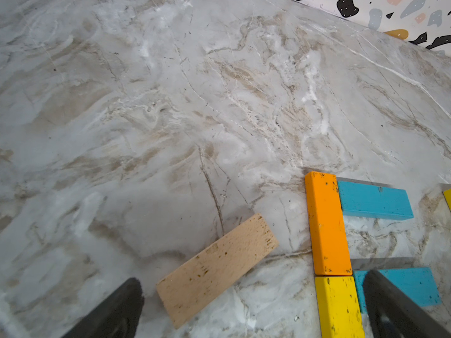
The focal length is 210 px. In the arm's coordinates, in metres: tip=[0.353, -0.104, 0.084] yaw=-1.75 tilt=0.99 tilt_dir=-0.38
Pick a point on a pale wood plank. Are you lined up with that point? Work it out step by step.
Pale wood plank: pixel (217, 270)
Where the gripper would land if it went straight down: (218, 287)
Gap right in the picture ≈ -0.002 m
Gap up in the picture ≈ 0.010 m
Picture right, in the arm's axes = (cos(yaw), sin(yaw)) = (cos(-1.75), sin(-1.75)) = (-0.178, -0.984)
Picture up, in the arm's axes = (-sin(yaw), cos(yaw)) = (0.984, -0.178)
Move = gap right · picture right + gap up · picture up = -0.002 · (-0.178, -0.984) + 0.010 · (0.984, -0.178) = (0.010, 0.000) m
Target = tip + move = (0.353, -0.104) + (0.010, 0.000) = (0.363, -0.104) m
Distance to move = √(0.010² + 0.000²) = 0.010 m
Lined up (within 0.02 m)? 0.010 < 0.02, so yes
